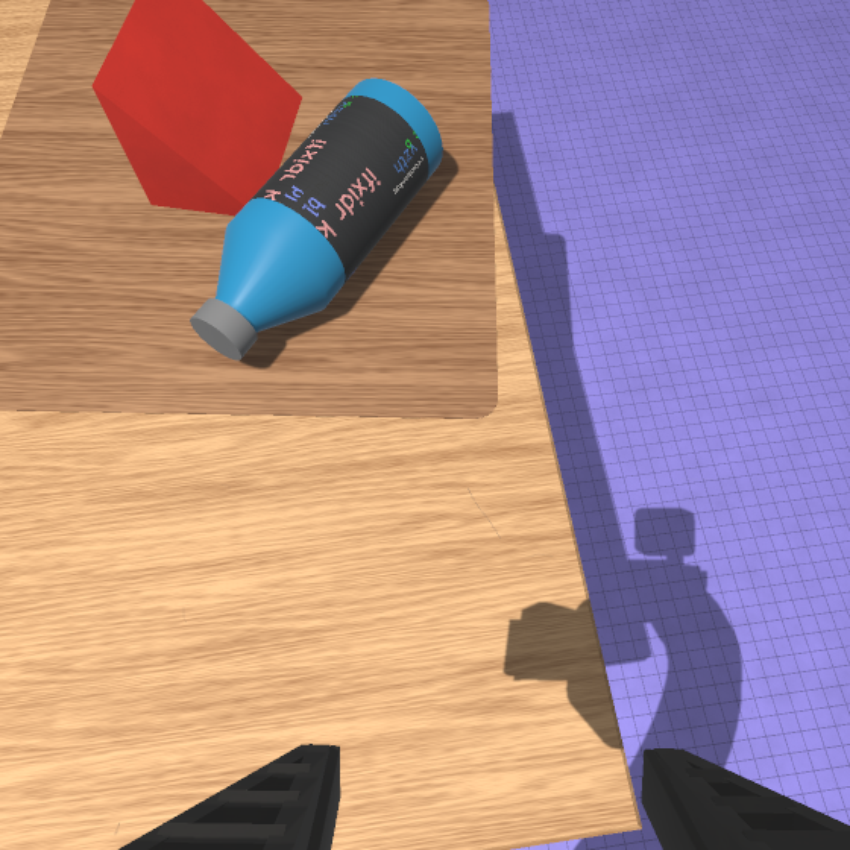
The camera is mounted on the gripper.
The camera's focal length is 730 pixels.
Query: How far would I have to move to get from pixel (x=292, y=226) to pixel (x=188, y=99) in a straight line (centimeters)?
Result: 11.8
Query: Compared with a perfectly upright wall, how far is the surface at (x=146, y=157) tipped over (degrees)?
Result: 0
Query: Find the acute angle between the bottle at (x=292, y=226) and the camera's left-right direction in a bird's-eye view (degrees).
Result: 58
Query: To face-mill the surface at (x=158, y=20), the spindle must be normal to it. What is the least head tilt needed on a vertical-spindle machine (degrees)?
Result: 51
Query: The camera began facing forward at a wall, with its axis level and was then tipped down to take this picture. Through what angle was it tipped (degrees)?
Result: 65
